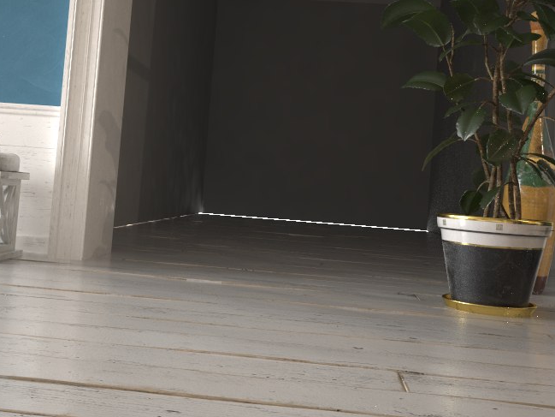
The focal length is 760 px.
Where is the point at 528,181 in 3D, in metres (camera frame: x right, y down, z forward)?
(0.97, -0.11, 2.97)

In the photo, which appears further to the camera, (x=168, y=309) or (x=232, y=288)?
(x=232, y=288)

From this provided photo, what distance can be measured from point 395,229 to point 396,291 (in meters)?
5.93

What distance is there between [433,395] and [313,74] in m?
7.80

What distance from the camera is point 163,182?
6.60 meters

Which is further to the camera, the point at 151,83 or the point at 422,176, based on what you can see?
the point at 422,176

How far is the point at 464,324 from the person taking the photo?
216cm

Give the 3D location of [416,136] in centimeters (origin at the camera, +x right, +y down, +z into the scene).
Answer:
(162, -84, 885)

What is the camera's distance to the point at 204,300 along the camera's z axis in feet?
7.12

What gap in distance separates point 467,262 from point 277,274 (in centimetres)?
87

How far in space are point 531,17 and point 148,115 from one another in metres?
3.90

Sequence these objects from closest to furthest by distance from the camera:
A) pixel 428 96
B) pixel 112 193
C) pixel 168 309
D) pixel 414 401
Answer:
1. pixel 414 401
2. pixel 168 309
3. pixel 112 193
4. pixel 428 96

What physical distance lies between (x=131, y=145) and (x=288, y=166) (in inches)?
149

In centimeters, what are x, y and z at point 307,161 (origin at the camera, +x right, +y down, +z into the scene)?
(35, -56, 892)

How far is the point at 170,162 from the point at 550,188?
4.37 metres

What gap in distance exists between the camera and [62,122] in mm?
2914

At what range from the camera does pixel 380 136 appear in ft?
29.1

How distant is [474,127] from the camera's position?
92.2 inches

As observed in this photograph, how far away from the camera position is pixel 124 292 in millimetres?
2209

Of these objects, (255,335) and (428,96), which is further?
(428,96)

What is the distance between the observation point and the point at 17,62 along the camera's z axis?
9.76 ft

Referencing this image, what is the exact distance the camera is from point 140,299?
2119 millimetres

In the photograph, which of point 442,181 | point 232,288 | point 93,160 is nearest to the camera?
point 232,288
